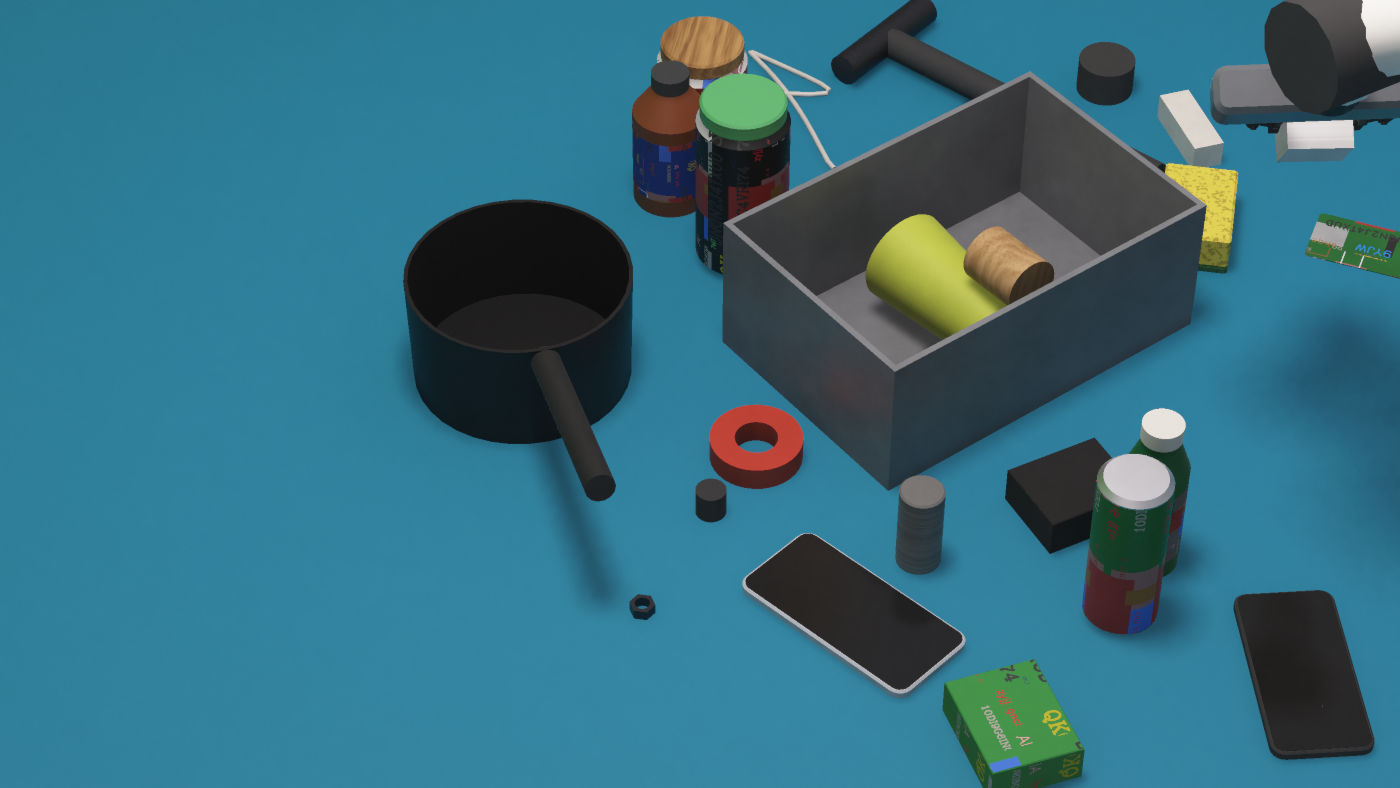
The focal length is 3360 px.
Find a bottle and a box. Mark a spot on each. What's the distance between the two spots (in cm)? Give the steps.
Bottle: at (665, 142), depth ≈ 262.0 cm
Box: at (1013, 728), depth ≈ 225.1 cm
Gap across the image ≈ 48.2 cm
Depth gap = 262.0 - 225.1 = 36.9 cm
Straight-line distance = √(gap across the image² + depth gap²) = √(48.2² + 36.9²) = 60.7 cm
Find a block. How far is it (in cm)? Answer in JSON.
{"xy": [1190, 129], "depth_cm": 271.8}
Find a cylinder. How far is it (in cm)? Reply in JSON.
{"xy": [920, 524], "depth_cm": 235.6}
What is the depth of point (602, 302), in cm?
257.3
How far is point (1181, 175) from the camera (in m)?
2.658
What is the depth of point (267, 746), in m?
2.278
